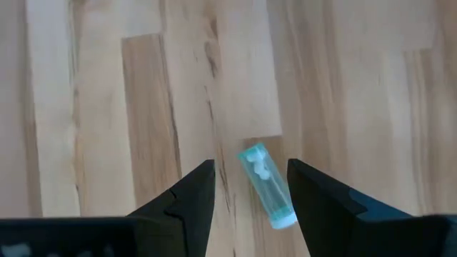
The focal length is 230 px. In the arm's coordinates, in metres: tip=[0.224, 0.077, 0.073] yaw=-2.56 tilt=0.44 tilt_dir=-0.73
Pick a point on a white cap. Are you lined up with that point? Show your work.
White cap: pixel (281, 223)
Going straight down, the gripper lands at: (258, 157)
Gap right in the picture ≈ 0.019 m
Gap up in the picture ≈ -0.055 m
Picture right, in the arm's axes = (cos(yaw), sin(yaw)) = (cos(-2.56), sin(-2.56)) = (-0.836, -0.549)
Picture up, in the arm's axes = (-sin(yaw), cos(yaw)) = (0.549, -0.836)
Move = gap right × picture right + gap up × picture up = 0.019 × (-0.836, -0.549) + (-0.055) × (0.549, -0.836) = (-0.046, 0.036) m
Target = tip + move = (0.224, 0.077) + (-0.046, 0.036) = (0.178, 0.113) m
Length of the move = √((-0.046)² + 0.036²) = 0.058 m
Lined up (within 0.02 m)? 0.058 ≥ 0.02, so no
